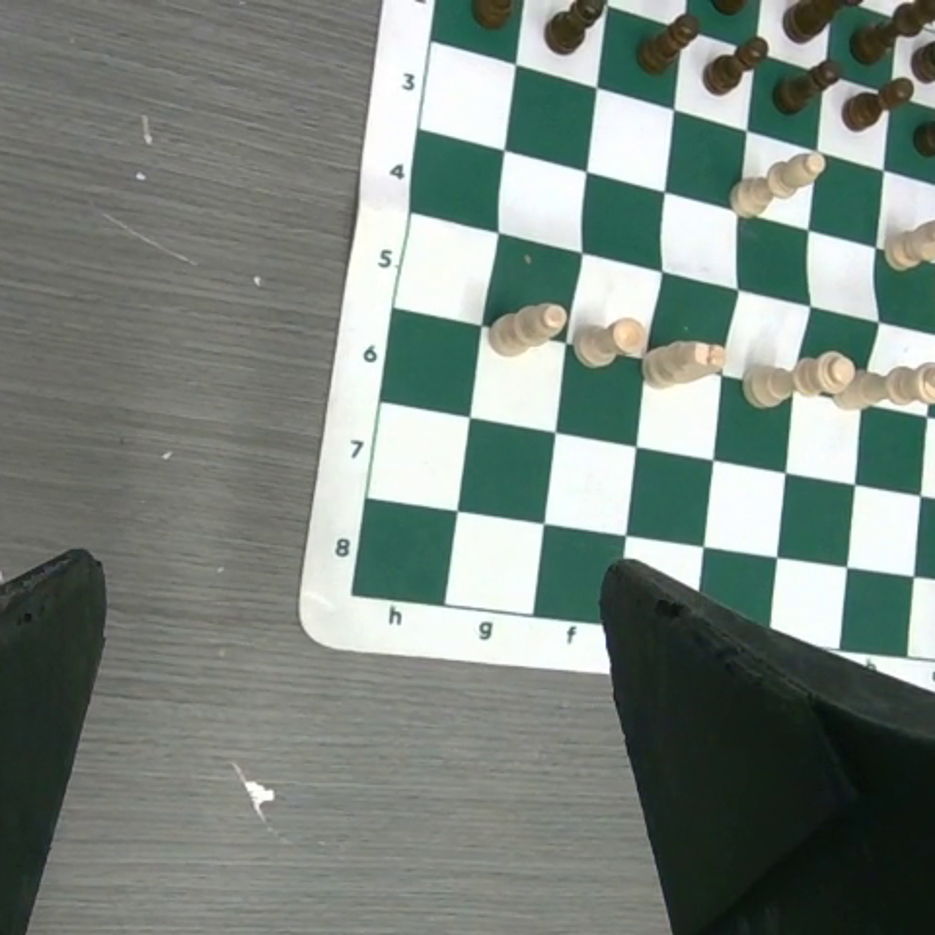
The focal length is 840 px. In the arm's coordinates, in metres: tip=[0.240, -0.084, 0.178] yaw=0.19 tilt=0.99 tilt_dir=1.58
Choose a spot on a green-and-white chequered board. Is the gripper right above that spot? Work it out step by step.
Green-and-white chequered board: at (517, 468)
Where the gripper would land: (237, 562)
Error right in the picture ≈ 0.109 m
Error up in the picture ≈ 0.036 m
Picture right, in the arm's axes = (cos(yaw), sin(yaw)) = (cos(0.19), sin(0.19)) = (0.982, 0.189)
Picture up, in the arm's axes = (-sin(yaw), cos(yaw)) = (-0.189, 0.982)
Move = error right · picture right + error up · picture up = 0.109 · (0.982, 0.189) + 0.036 · (-0.189, 0.982) = (0.100, 0.056) m
Target = tip + move = (0.240, -0.084) + (0.100, 0.056) = (0.340, -0.028) m
Length of the move = √(0.100² + 0.056²) = 0.115 m
Lined up (within 0.02 m)? 0.115 ≥ 0.02, so no
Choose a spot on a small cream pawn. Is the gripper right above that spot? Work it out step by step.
Small cream pawn: at (526, 326)
Where the gripper would land: (237, 562)
Error right in the picture ≈ 0.099 m
Error up in the picture ≈ 0.085 m
Picture right, in the arm's axes = (cos(yaw), sin(yaw)) = (cos(0.19), sin(0.19)) = (0.982, 0.189)
Picture up, in the arm's axes = (-sin(yaw), cos(yaw)) = (-0.189, 0.982)
Move = error right · picture right + error up · picture up = 0.099 · (0.982, 0.189) + 0.085 · (-0.189, 0.982) = (0.081, 0.102) m
Target = tip + move = (0.240, -0.084) + (0.081, 0.102) = (0.321, 0.018) m
Length of the move = √(0.081² + 0.102²) = 0.130 m
Lined up (within 0.02 m)? 0.130 ≥ 0.02, so no
